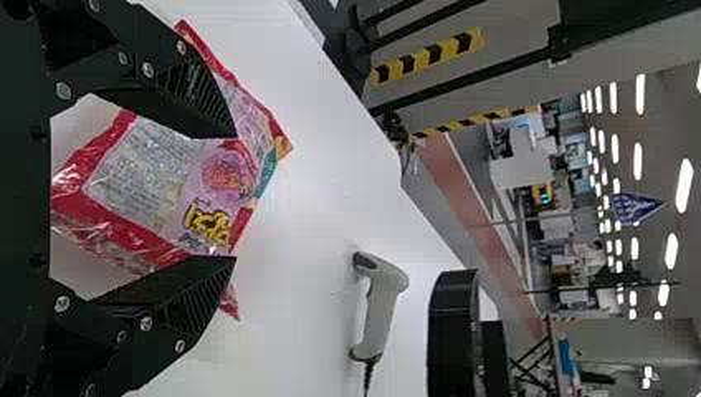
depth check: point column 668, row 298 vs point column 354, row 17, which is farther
Point column 668, row 298, it's more distant.
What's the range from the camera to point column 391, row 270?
Point column 391, row 270 sits about 0.53 m away.
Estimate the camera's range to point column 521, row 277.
I'd say 7.08 m.
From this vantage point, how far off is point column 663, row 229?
Around 6.94 m.
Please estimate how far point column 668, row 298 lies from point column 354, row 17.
Close to 8.85 m.
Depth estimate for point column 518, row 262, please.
About 6.99 m from the camera.
